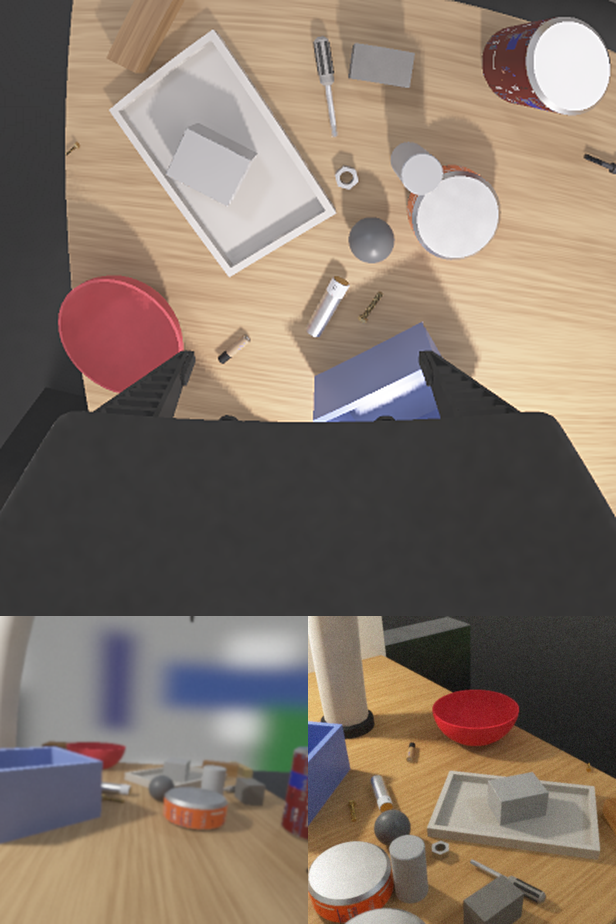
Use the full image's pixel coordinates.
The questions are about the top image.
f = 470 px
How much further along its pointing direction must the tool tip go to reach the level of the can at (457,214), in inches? 10.2 in
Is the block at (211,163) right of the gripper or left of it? Left
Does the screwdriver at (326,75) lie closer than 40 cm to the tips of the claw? Yes
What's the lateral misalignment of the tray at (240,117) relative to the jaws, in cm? Left: 5.9 cm
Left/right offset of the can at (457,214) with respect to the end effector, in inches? Right: 5.3 in
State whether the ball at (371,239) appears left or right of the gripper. Right
